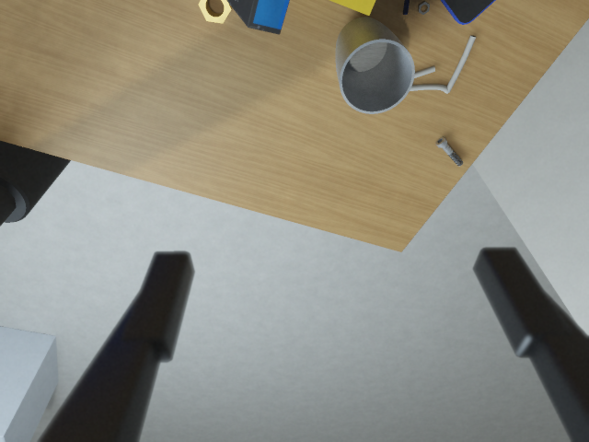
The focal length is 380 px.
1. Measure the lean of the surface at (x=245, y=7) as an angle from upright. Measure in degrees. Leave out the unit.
24
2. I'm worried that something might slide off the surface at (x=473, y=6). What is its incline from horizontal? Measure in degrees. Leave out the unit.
0
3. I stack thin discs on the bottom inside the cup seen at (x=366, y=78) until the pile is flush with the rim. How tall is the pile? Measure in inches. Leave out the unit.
3.3
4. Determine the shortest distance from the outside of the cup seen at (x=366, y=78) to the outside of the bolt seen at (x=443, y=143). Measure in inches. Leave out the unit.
4.6
